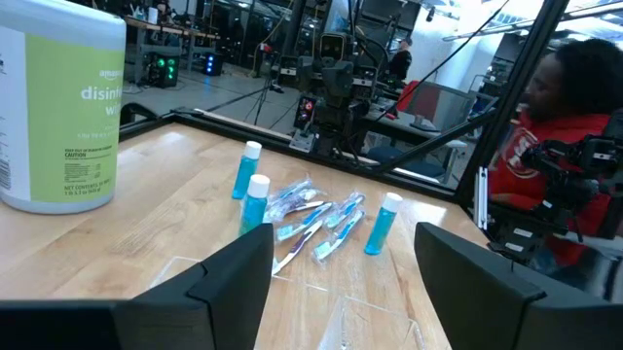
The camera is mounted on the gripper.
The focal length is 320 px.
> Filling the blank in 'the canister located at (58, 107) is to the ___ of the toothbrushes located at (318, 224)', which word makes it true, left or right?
left
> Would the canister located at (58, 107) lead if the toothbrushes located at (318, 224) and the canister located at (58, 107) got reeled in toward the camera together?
yes
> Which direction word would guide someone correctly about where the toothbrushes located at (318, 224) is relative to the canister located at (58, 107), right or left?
right
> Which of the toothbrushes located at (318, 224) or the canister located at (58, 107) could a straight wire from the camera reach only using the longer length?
the toothbrushes
